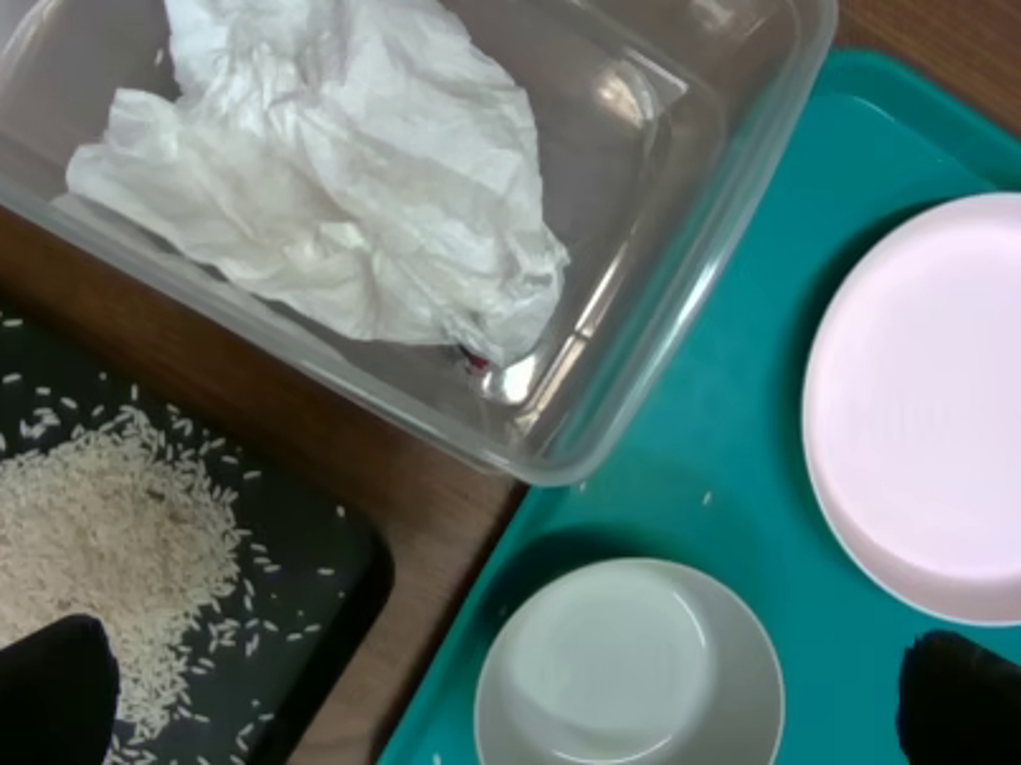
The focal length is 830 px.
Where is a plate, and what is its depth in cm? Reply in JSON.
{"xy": [1001, 391], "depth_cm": 37.3}
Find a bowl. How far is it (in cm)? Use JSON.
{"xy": [629, 690], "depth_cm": 35.7}
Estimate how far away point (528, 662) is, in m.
0.351
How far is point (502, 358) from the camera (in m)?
0.288
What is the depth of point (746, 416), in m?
0.362
